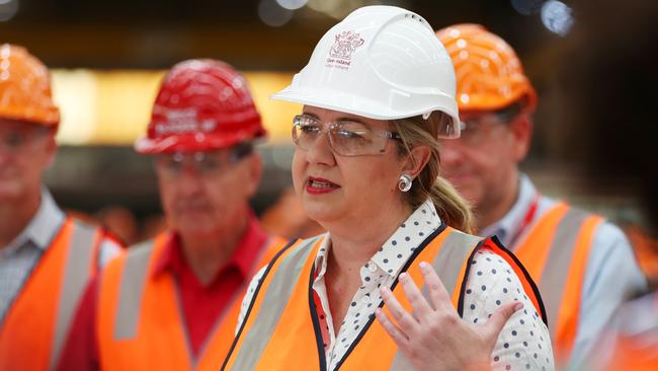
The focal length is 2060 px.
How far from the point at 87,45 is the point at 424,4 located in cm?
553

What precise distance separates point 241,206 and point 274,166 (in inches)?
638

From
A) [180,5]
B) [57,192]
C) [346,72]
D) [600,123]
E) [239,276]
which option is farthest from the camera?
[180,5]

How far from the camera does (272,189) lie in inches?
898

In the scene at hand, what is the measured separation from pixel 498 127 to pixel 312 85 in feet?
9.77

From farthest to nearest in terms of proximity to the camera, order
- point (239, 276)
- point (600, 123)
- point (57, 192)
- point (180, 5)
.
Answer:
1. point (180, 5)
2. point (57, 192)
3. point (239, 276)
4. point (600, 123)

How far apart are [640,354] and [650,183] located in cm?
27

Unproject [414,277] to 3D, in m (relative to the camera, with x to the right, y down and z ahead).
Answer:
(0.20, 0.21, 4.74)

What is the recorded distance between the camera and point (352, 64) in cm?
498

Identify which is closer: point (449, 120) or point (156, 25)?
point (449, 120)

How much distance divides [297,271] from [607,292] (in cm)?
204

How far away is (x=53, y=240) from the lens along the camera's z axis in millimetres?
8977

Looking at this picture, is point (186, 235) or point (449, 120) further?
point (186, 235)

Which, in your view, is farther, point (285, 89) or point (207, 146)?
point (207, 146)

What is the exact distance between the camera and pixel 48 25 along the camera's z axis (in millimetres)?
29297

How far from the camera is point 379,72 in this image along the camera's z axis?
16.2ft

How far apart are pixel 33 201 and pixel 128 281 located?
106 cm

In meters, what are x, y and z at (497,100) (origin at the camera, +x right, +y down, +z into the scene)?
(0.65, -0.33, 8.02)

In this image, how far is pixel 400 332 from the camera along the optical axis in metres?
4.22

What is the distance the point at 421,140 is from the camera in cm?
505

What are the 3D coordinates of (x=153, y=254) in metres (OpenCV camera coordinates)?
(-0.71, 0.28, 8.34)

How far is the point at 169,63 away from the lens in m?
28.8

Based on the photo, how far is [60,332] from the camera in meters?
8.38
